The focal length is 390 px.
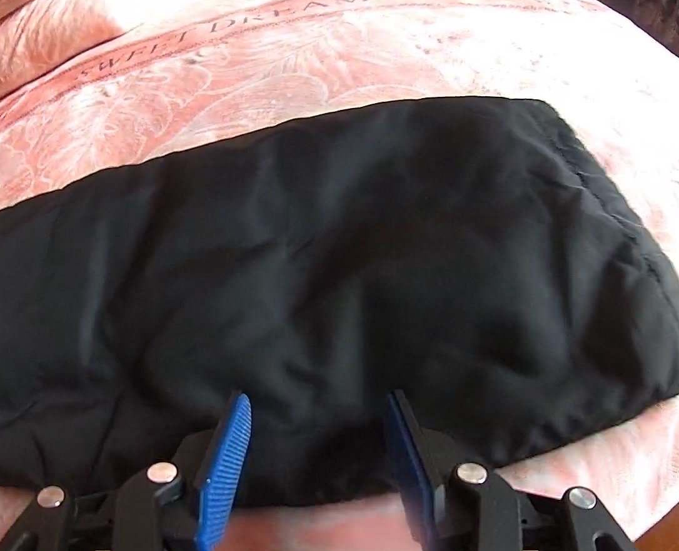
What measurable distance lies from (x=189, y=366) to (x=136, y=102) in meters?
0.310

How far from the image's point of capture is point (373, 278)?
15.0cm

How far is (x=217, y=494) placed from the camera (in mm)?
72

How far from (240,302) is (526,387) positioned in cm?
11.6

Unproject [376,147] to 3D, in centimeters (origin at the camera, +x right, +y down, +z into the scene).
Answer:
(2.0, -6.8, 19.5)

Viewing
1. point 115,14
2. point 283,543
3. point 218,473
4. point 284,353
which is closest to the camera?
point 218,473

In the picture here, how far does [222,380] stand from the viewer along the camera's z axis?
5.34 inches

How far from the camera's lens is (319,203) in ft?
0.590

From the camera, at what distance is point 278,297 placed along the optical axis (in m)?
0.154

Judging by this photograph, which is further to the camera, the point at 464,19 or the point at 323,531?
the point at 464,19

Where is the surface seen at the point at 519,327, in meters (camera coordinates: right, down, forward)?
(0.065, 0.018, 0.126)

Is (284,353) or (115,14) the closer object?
(284,353)

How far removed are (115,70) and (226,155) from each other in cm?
34.9

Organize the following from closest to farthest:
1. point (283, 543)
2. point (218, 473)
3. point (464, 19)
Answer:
point (218, 473) → point (283, 543) → point (464, 19)

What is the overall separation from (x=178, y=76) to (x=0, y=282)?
26.7 cm

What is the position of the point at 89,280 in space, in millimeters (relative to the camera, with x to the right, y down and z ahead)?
(-131, 0, 171)

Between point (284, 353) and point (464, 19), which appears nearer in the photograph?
point (284, 353)

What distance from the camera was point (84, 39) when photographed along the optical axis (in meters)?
0.454

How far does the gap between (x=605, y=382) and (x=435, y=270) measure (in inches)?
3.20

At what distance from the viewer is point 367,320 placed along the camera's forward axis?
0.141 metres

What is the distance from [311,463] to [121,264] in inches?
5.42

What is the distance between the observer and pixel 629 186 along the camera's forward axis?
19.8 centimetres

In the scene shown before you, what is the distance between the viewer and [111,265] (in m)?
0.176
